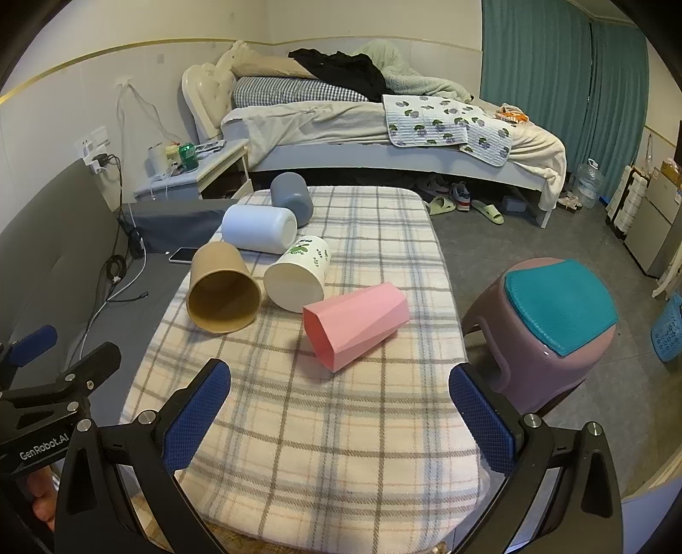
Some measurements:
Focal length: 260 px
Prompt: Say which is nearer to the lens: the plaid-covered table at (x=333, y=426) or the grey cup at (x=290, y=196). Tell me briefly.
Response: the plaid-covered table

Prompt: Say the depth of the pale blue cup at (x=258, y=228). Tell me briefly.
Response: Somewhere near 352 millimetres.

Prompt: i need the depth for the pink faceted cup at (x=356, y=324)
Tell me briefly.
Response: Maybe 231 millimetres.

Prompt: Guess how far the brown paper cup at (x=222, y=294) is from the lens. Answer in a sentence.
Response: Its depth is about 334 millimetres.

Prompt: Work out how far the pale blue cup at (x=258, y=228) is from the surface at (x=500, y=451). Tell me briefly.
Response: Roughly 362 millimetres.

